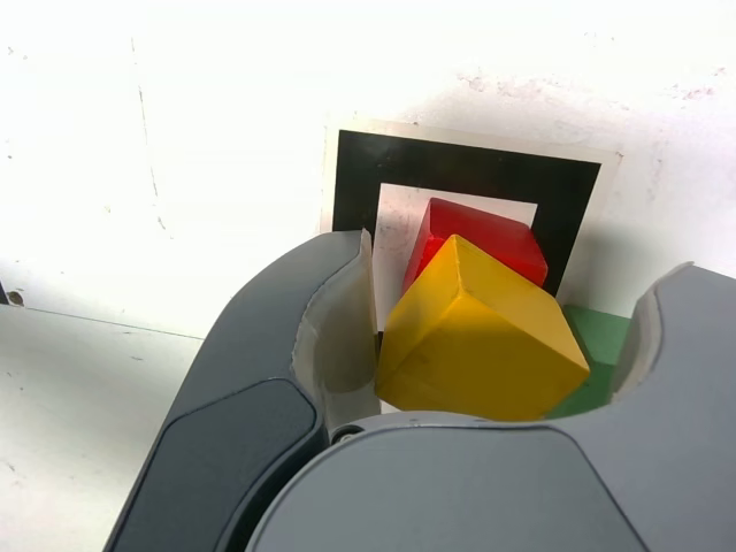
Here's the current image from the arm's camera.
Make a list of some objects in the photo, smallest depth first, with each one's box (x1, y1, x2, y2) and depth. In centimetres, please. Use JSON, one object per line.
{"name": "red cube", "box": [402, 198, 547, 292], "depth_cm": 15.6}
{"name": "green cube", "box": [546, 306, 630, 419], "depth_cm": 17.4}

